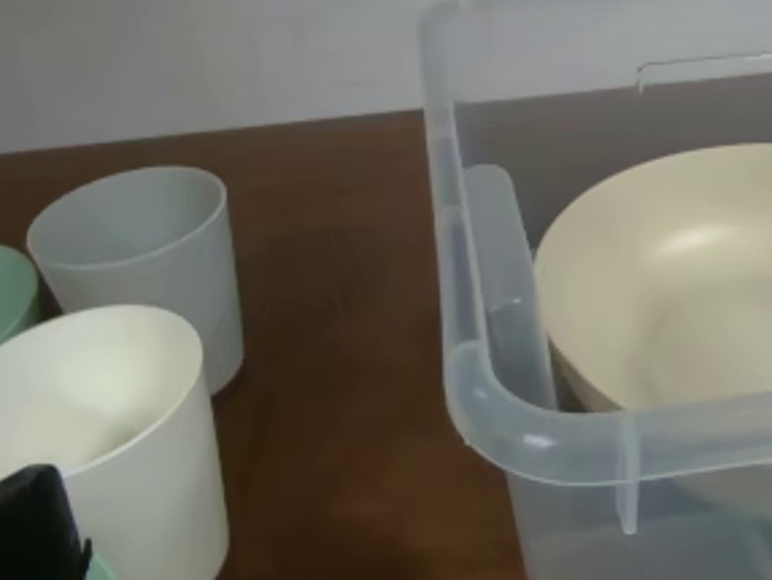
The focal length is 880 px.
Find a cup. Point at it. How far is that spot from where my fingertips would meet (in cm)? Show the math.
Where the fingertips would meet: at (497, 508), depth ≈ 9.5 cm
Cup: at (163, 252), depth ≈ 32.5 cm
Ahead = object depth - fingertip depth = 32.5 - 9.5 = 23.0 cm
Right of the fingertips ≈ -12.6 cm
Down from the fingertips ≈ -1.4 cm
Distance = √(ahead² + right² + down²) = √(23.0² + (-12.6)² + (-1.4)²) = 26.3 cm
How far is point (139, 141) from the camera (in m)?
0.611
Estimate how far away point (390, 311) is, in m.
0.420
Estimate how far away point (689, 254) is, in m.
0.388
